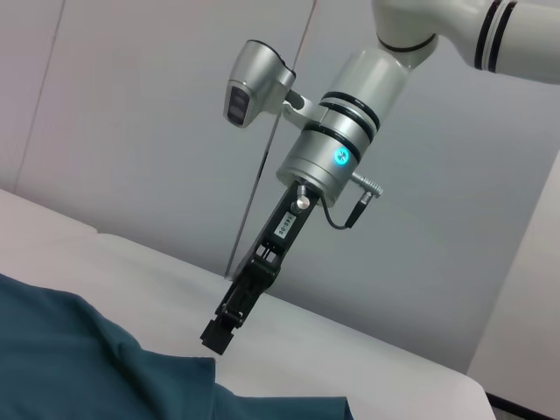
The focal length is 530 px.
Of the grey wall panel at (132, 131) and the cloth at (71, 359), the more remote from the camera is the grey wall panel.
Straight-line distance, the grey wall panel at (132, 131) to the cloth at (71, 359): 0.495 m.
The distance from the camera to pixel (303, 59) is 0.796 m.
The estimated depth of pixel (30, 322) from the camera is 0.471 m.
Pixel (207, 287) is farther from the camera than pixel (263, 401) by 0.284 m.
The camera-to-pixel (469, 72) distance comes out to 0.747 m.
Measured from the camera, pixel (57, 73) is 0.871 m away.
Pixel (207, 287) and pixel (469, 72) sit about 0.470 m from each other.
